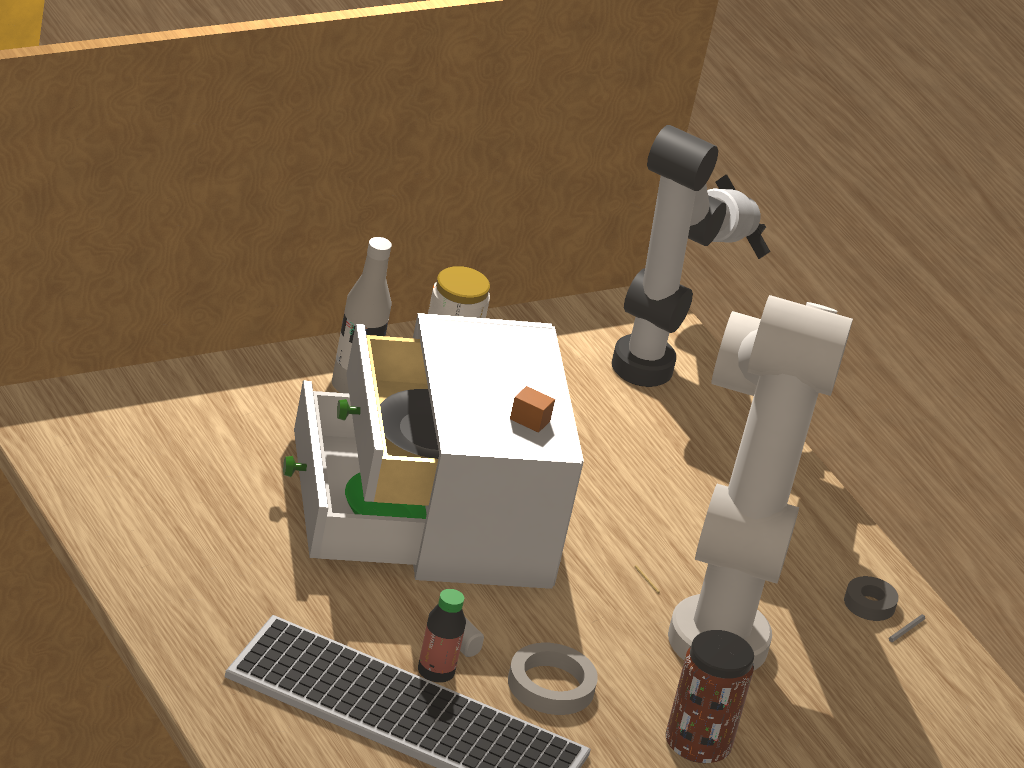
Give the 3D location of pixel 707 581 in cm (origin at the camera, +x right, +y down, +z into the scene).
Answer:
(24.5, 24.7, 497.2)

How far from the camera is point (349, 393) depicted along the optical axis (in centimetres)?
515.6

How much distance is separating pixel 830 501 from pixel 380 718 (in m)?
0.839

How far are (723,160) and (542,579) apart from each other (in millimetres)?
2795

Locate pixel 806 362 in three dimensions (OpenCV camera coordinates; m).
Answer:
(0.359, -0.026, 4.837)

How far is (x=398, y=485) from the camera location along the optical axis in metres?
4.973

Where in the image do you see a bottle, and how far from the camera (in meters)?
(443, 638), 4.848 meters

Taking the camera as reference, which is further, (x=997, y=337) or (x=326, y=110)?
(x=997, y=337)

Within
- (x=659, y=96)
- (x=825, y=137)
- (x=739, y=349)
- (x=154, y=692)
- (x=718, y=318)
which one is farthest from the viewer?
(x=825, y=137)

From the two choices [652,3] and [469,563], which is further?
[652,3]

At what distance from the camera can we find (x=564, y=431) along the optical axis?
16.446 ft

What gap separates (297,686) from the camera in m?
4.809

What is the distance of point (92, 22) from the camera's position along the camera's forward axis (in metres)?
7.753

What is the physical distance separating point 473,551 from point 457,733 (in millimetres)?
317

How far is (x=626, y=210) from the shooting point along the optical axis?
565.1 cm

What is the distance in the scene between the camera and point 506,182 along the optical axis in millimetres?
5505

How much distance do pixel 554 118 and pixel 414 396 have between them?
53.1cm

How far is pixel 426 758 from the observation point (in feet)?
15.603
